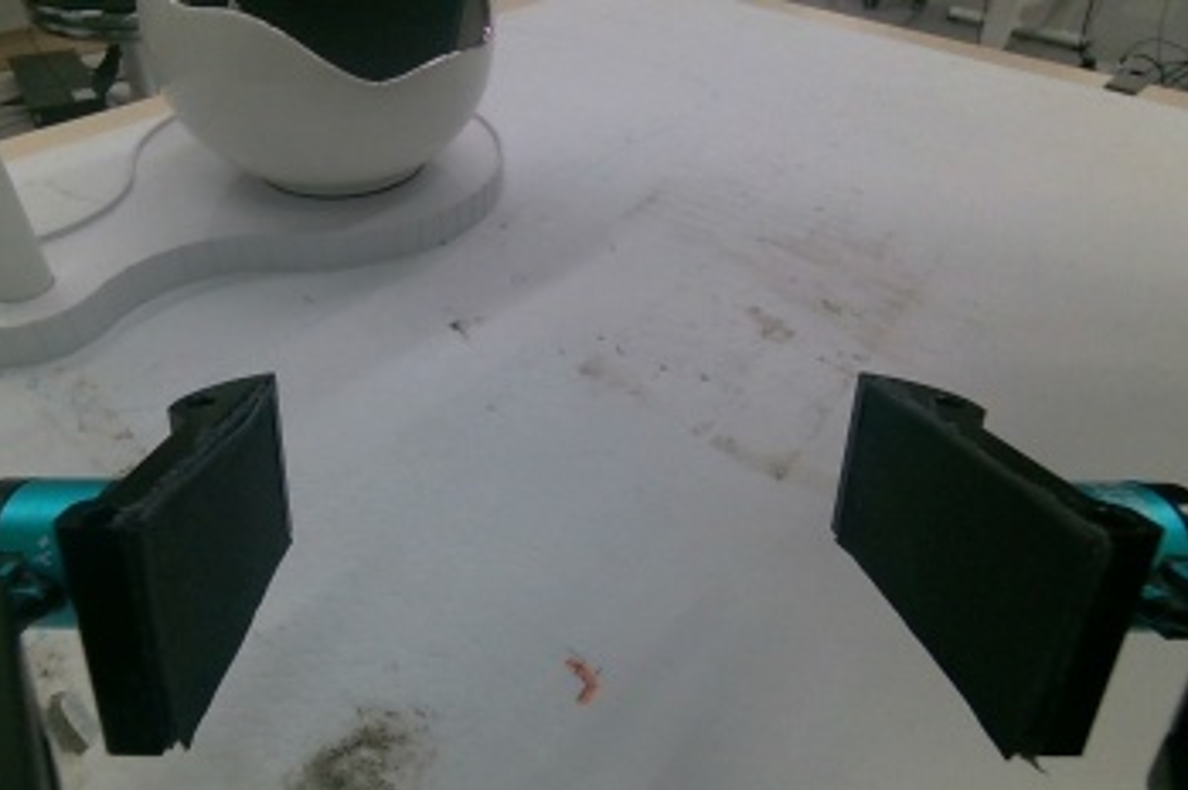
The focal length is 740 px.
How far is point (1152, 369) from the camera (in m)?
0.273
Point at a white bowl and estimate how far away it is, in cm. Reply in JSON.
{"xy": [318, 93], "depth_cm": 25.3}
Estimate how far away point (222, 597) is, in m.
0.081
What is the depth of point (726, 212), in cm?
34.7
